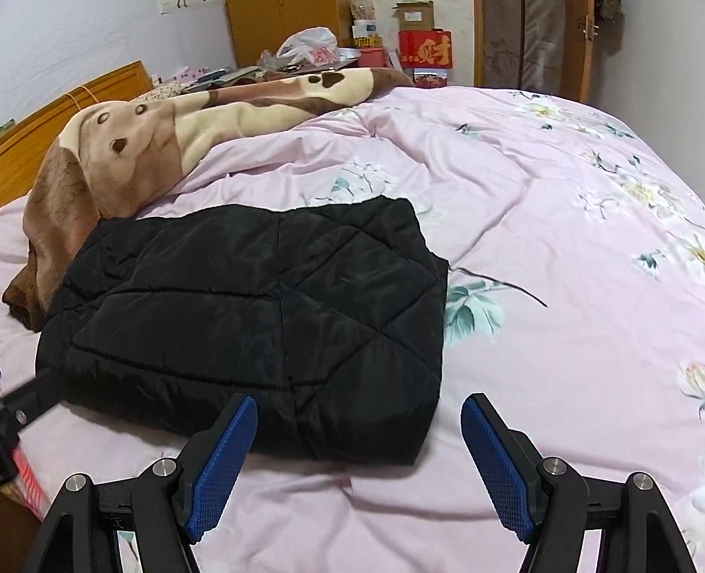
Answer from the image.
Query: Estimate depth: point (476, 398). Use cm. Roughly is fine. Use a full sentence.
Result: Relative to the camera, point (476, 398) sits at a depth of 10 cm.
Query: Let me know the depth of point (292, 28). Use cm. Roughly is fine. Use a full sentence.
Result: The range from the camera to point (292, 28) is 180 cm.
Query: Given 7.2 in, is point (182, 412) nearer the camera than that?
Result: no
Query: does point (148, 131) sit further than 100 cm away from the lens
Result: no
